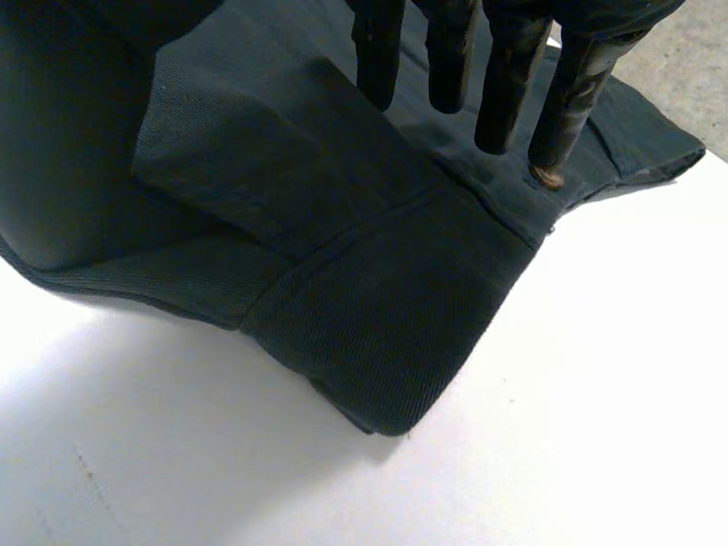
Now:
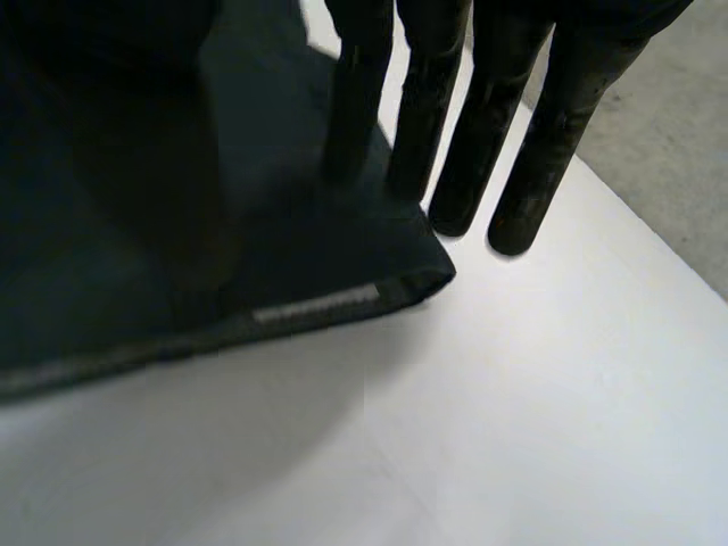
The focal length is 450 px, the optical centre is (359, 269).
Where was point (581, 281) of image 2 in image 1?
out of view
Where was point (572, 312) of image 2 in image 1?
out of view
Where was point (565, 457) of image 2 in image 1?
out of view
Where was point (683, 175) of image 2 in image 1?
out of view
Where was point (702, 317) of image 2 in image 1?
out of view
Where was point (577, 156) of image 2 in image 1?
[712, 152]
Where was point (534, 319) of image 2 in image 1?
out of view
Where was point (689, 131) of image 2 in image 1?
out of view
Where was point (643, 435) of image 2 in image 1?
out of view
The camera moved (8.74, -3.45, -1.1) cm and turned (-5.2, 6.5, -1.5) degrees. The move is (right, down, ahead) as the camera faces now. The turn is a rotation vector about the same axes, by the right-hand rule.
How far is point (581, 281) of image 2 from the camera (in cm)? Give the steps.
Same point in image 1: out of view, so can't triangulate
Depth by eye ~ 36.6 cm
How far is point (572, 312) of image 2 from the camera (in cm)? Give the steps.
Same point in image 1: out of view, so can't triangulate
Depth by eye ~ 32.8 cm
